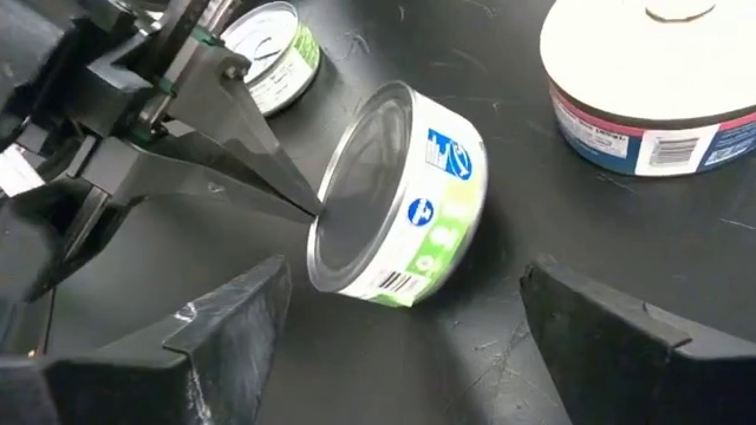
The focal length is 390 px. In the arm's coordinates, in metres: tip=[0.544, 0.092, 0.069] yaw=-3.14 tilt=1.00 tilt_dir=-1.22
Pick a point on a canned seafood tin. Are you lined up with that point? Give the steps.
Canned seafood tin: at (396, 195)
Where the gripper would land if it went straight down: (474, 326)
Error right in the picture: about -0.004 m
Error up in the picture: about 0.026 m
Picture right, in the arm's axes = (cos(yaw), sin(yaw)) = (cos(-3.14), sin(-3.14)) = (-1.000, -0.002)
Picture up, in the arm's axes = (-sin(yaw), cos(yaw)) = (0.002, -1.000)
Move = error right * picture right + error up * picture up = -0.004 * (-1.000, -0.002) + 0.026 * (0.002, -1.000) = (0.004, -0.026) m
Goal = tip + move = (0.544, 0.092) + (0.004, -0.026) = (0.548, 0.066) m
Distance to move = sqrt(0.004^2 + (-0.026)^2) = 0.026 m
Lined up (within 0.02 m)? 0.026 >= 0.02, so no
